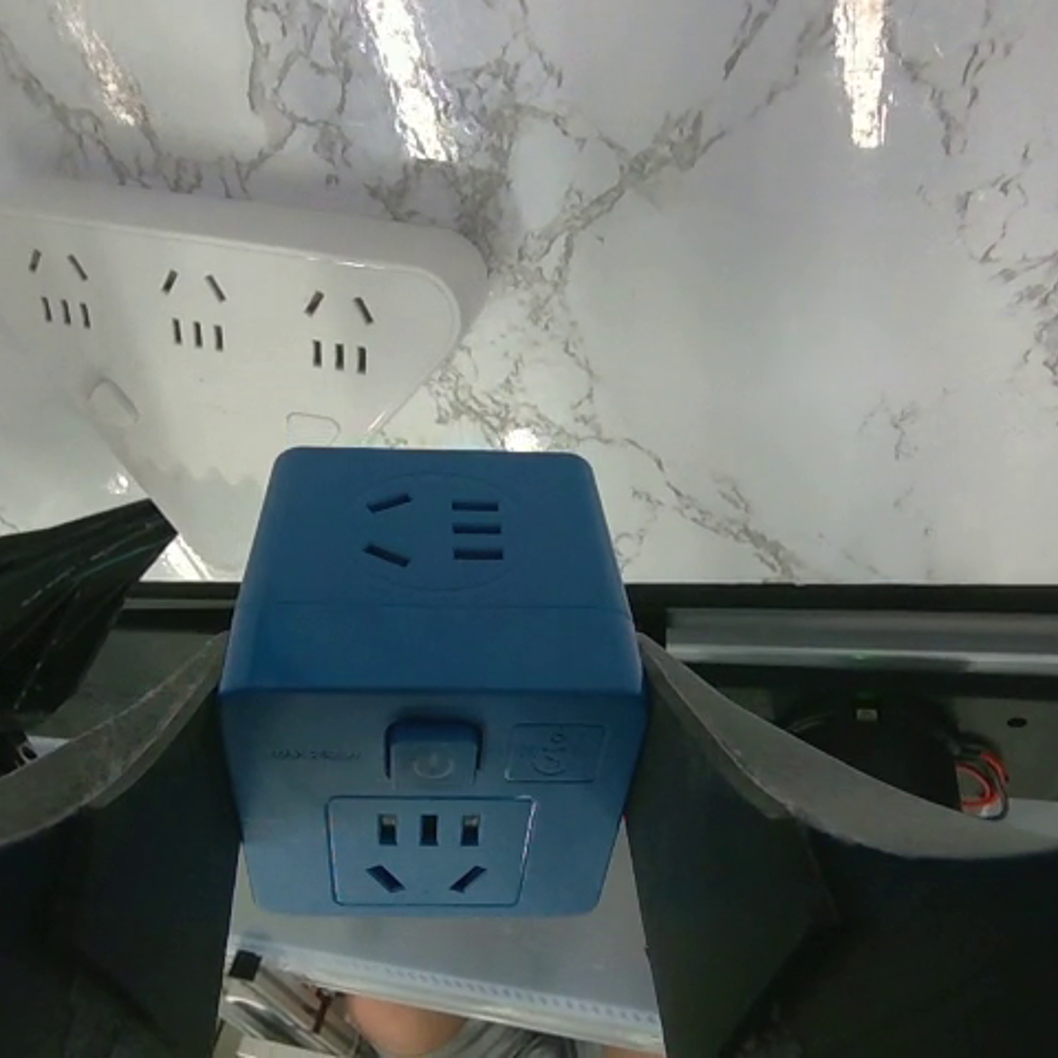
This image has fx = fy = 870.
If you cropped inward from the right edge of this photo, which would be cut off first, the white power strip at (219, 331) or the blue plug cube at (435, 706)?
1. the white power strip
2. the blue plug cube
-> 2.
Suppose another picture is butted against this photo's right edge. Is the white power strip at (219, 331) nearer that shared border than the opposite edge?
1. no
2. yes
-> 1.
